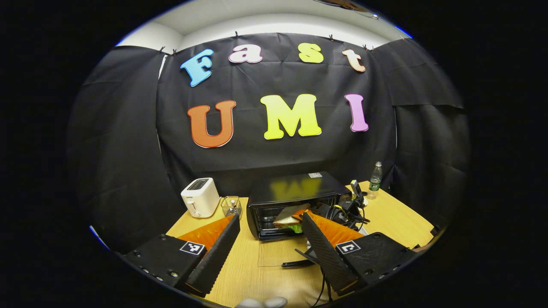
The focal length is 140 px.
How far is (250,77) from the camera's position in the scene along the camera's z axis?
26.89 inches

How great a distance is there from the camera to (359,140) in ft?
2.48

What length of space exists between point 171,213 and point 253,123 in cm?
85.9

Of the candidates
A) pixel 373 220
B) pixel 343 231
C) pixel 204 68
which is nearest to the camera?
pixel 343 231

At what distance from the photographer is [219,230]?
10.1 centimetres

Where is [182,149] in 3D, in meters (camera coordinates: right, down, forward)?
(-0.550, -0.057, 0.705)

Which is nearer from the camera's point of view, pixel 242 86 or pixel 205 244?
pixel 205 244

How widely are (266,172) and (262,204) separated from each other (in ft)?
1.32

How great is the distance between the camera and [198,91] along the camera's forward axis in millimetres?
669

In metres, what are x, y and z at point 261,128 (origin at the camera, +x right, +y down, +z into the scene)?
(-0.058, -0.181, 0.729)

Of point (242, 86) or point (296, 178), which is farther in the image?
point (242, 86)

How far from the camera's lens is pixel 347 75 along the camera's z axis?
26.92 inches

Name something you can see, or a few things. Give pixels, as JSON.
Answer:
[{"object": "bench", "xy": [397, 218]}]

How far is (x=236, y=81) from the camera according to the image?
0.68 m

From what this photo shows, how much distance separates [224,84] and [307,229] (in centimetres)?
86.9

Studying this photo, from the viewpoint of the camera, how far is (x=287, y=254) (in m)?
0.34

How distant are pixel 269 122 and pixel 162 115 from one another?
28.06 inches

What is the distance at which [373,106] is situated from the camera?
720 millimetres
